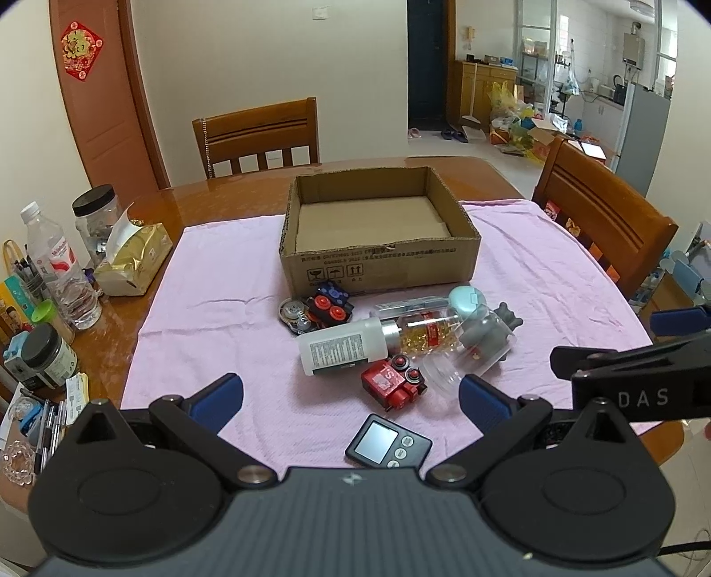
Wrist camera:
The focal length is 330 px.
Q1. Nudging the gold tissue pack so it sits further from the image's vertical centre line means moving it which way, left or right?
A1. left

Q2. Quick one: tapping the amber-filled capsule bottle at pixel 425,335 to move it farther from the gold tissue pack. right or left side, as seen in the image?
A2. left

